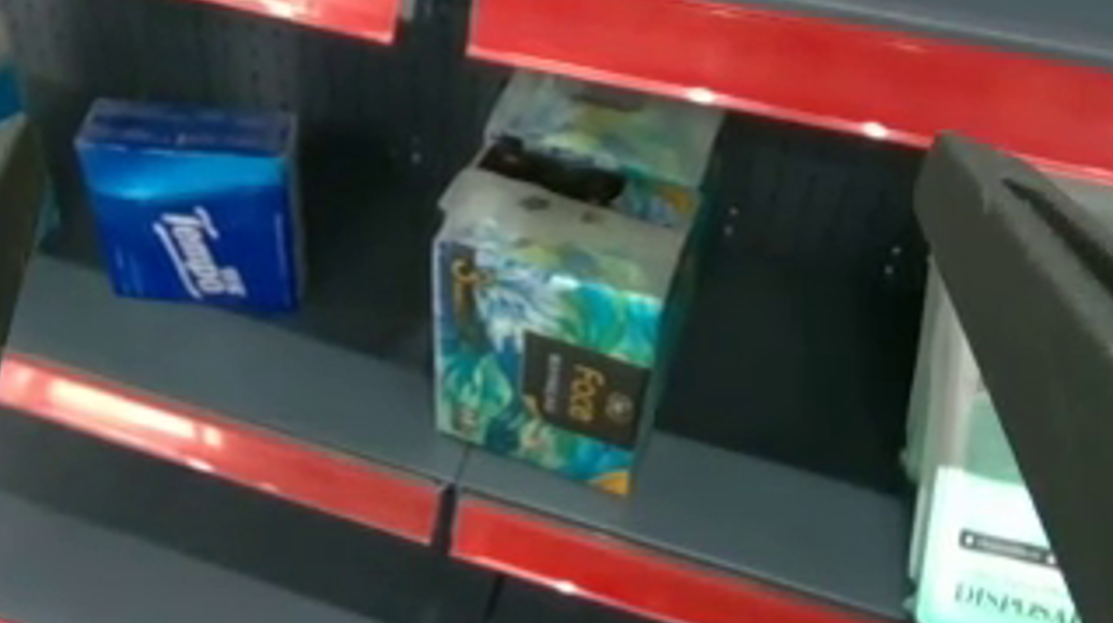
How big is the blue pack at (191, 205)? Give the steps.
Actual size ≈ 14.9 cm
Edges: (91, 197), (300, 214)
Apparent size = √((300 - 91)² + (214 - 197)²) = 210 px
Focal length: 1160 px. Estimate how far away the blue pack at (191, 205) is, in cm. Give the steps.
Distance from the camera = focal length · actual size / apparent size = 1160 · 14.9 / 210 = 82.3 cm
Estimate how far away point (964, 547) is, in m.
0.654
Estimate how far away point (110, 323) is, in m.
0.869
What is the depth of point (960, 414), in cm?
68.1
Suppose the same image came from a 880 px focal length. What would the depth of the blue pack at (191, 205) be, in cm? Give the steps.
Distance from the camera = focal length · actual size / apparent size = 880 · 14.9 / 210 = 62.4 cm
